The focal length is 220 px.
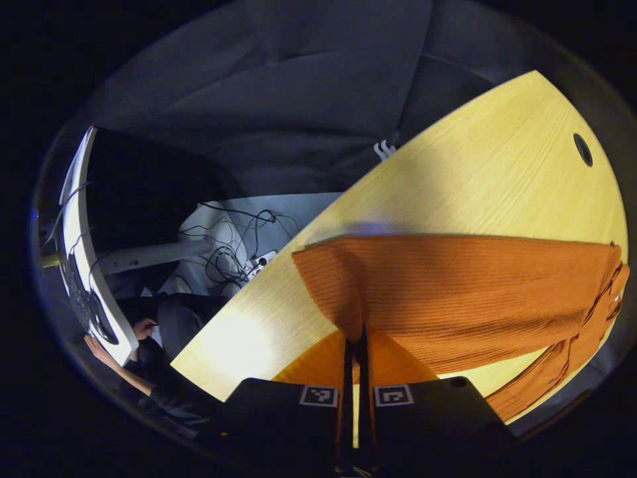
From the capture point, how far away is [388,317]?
0.426ft

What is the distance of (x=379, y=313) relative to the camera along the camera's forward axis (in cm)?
13.1

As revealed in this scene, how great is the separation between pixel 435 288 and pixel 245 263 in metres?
0.81

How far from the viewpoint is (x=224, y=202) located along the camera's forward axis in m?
0.87

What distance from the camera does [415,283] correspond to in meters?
0.13

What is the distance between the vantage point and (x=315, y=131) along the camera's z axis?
59.3 centimetres

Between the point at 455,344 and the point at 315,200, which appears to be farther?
the point at 315,200

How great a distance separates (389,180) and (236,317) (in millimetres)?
165

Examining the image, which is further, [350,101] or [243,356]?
[350,101]

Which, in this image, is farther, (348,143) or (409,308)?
(348,143)

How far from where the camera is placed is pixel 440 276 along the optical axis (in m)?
0.12

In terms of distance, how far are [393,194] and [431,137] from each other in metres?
0.06

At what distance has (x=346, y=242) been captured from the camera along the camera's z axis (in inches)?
5.19

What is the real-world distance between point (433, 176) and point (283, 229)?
30.79 inches

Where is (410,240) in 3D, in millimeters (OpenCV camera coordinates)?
(59, 1, 127)

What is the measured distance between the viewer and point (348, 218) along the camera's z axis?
13.7 cm

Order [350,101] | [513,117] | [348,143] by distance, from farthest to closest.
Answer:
[348,143] > [350,101] > [513,117]

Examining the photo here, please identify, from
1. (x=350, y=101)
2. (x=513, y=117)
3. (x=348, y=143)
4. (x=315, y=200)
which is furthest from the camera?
(x=315, y=200)

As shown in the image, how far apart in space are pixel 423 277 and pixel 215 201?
941mm

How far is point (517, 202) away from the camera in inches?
4.48

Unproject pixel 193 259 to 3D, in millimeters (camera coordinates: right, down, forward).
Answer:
(-583, 98, 854)

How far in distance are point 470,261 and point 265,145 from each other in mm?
725

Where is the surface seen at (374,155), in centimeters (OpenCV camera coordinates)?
(21.0, -38.0, 76.5)
